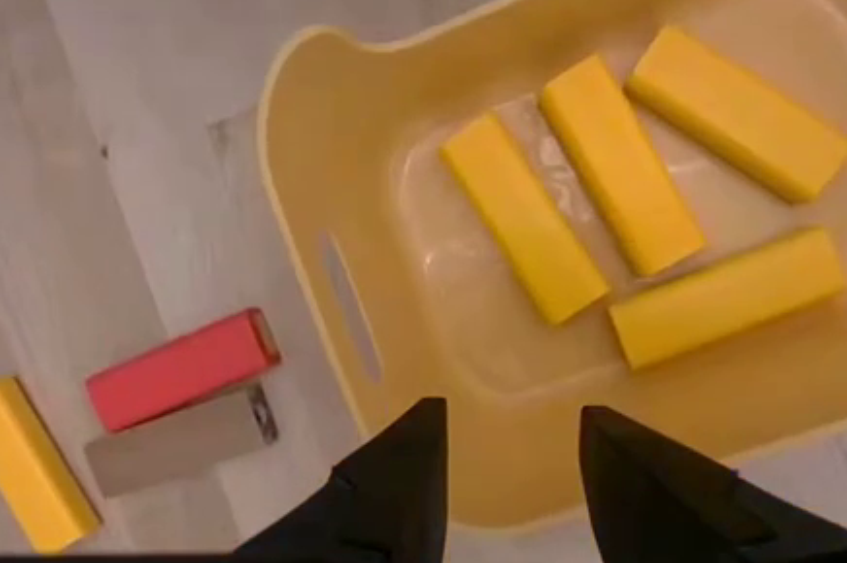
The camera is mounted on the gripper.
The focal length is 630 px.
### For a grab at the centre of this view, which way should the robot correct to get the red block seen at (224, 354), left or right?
left

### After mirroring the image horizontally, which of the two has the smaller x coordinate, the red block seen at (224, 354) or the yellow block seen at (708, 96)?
the yellow block

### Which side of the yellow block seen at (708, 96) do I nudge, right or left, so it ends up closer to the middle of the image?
right

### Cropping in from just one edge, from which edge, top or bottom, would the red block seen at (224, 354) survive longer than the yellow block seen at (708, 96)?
top

